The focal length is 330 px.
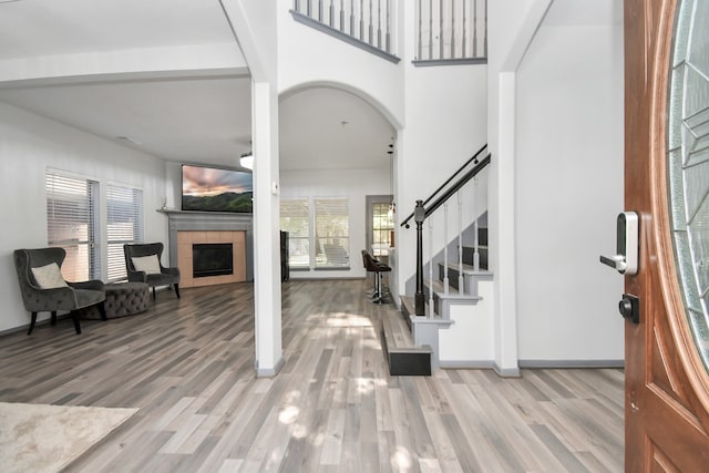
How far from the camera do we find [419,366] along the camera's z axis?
2818 millimetres

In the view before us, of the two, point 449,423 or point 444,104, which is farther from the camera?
point 444,104

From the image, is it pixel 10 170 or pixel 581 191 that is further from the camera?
pixel 10 170

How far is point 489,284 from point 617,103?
188 cm

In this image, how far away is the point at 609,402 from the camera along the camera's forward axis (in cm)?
233

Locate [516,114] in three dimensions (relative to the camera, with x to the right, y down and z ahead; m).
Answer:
(1.43, -1.07, 2.90)

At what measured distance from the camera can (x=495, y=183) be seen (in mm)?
2832

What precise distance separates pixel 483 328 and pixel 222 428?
218 centimetres

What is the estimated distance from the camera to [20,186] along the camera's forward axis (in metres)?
4.25

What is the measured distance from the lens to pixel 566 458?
1.77 metres

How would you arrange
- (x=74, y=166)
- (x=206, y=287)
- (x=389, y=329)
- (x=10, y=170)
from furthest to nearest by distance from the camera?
(x=206, y=287) > (x=74, y=166) > (x=10, y=170) > (x=389, y=329)

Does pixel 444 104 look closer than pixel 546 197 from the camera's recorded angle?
No

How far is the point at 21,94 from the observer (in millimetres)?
3824

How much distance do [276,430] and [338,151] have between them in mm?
5329

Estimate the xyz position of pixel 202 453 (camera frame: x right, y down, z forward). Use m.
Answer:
(-0.85, 1.21, 1.85)

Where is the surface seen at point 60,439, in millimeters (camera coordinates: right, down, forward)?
(-1765, 1216, 1981)

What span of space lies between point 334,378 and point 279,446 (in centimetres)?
92

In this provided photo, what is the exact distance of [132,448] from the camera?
1904 mm

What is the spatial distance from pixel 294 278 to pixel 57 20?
6.40 meters

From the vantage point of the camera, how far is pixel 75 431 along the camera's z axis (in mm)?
2051

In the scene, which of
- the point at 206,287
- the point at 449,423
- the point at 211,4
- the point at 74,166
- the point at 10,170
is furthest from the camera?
the point at 206,287

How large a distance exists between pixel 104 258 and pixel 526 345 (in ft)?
20.7

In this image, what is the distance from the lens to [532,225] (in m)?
2.89
